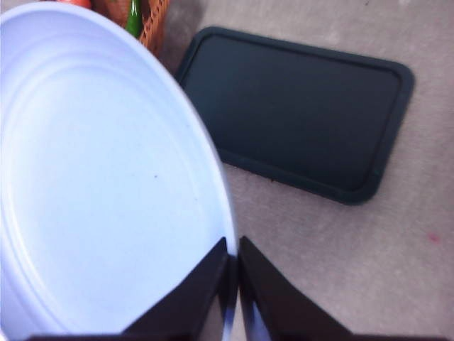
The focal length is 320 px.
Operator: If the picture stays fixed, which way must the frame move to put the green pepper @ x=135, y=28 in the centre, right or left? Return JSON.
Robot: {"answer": "left"}
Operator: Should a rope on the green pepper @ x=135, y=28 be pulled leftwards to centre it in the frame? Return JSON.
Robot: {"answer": "no"}
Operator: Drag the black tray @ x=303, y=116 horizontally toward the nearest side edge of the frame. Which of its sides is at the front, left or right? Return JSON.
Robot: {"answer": "right"}
